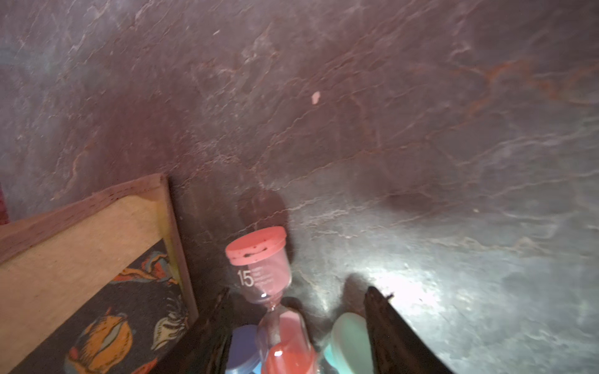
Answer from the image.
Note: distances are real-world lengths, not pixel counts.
The estimated distance from pixel 494,342 to pixel 128,88 is 355 mm.
Depth comparison of pixel 522,303 and pixel 246,134: the farther is pixel 246,134.
The image puts pixel 132,231 at a depth of 166 mm.
The front-to-back separation from pixel 494,342 back to pixel 128,88 is 100 mm.
In the real scene, pixel 522,303 and pixel 410,199 are separated by 74 mm, point to point.
The segment joining pixel 246,134 and pixel 46,337 has a length of 150 mm.
